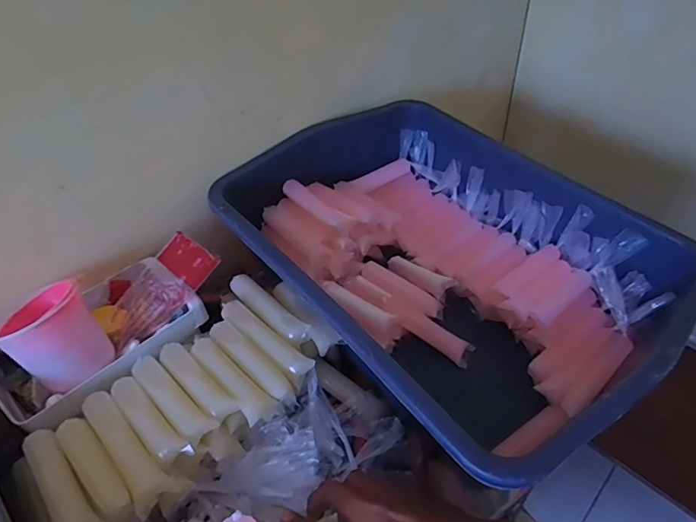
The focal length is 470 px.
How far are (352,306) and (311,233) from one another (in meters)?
0.111

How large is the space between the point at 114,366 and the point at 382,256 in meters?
0.357

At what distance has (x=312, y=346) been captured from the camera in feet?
1.626

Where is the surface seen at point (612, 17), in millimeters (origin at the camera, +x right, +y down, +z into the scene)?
(390, -359, 672)

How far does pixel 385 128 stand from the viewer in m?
0.709

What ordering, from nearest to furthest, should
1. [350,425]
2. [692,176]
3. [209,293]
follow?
[350,425]
[209,293]
[692,176]

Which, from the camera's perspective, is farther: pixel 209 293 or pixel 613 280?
pixel 209 293

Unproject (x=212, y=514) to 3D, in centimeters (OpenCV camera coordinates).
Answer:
(-12.6, 23.8, 45.0)

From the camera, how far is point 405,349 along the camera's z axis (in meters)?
0.561

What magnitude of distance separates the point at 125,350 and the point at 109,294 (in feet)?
0.308

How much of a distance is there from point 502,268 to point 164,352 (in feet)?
1.465

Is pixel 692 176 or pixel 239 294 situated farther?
pixel 692 176

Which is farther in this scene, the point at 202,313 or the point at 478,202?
the point at 478,202

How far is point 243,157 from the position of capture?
0.600 metres

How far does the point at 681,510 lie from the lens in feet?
2.588

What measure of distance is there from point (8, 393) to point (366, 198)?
1.531 ft

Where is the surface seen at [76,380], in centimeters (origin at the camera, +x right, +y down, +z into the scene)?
(-26.5, 11.7, 47.8)

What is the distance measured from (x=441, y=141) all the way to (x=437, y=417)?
1.459 ft

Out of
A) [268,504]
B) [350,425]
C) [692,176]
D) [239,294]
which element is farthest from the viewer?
[692,176]

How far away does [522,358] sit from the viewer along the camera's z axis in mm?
546

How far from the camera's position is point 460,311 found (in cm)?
59.0

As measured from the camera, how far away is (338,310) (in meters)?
0.437

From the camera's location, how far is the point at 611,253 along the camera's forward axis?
530 millimetres
